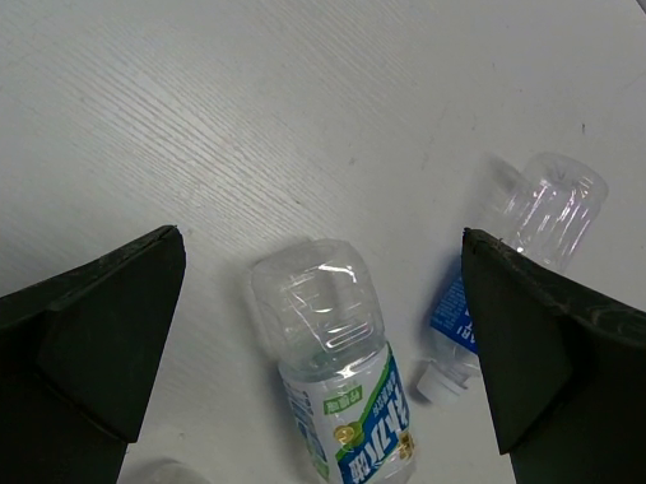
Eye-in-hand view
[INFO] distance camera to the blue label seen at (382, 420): 294 millimeters
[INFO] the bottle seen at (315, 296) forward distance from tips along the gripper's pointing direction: 49 millimeters
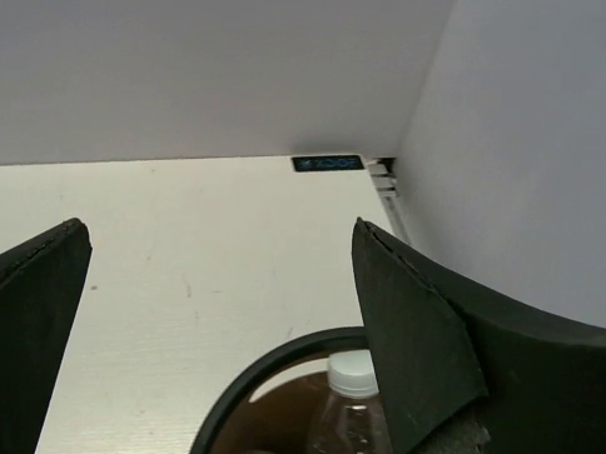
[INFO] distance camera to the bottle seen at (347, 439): 282 millimeters
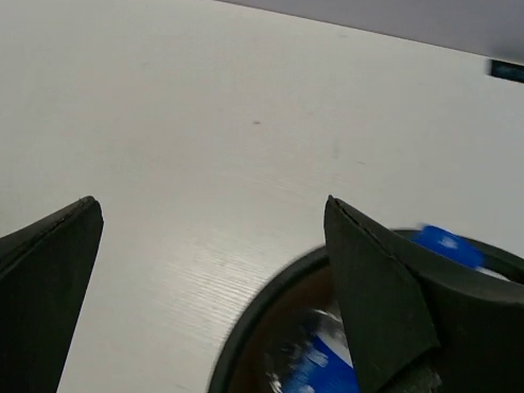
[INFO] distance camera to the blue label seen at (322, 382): 168 millimeters
